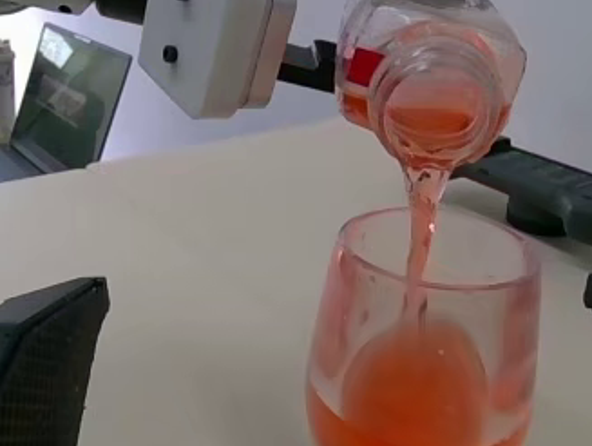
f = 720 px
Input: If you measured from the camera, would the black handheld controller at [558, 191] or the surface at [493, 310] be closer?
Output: The surface at [493, 310].
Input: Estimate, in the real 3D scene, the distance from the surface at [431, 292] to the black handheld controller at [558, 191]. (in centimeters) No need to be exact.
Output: About 46 centimetres.
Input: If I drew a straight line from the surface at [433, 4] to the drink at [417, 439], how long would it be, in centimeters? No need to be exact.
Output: About 16 centimetres.
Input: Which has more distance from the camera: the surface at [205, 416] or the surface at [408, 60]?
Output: The surface at [205, 416].
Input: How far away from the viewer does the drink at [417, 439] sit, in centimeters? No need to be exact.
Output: About 19 centimetres.
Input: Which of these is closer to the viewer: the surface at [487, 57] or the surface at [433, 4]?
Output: The surface at [487, 57].
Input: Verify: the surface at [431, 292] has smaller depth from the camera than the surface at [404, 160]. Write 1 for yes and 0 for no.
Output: 1
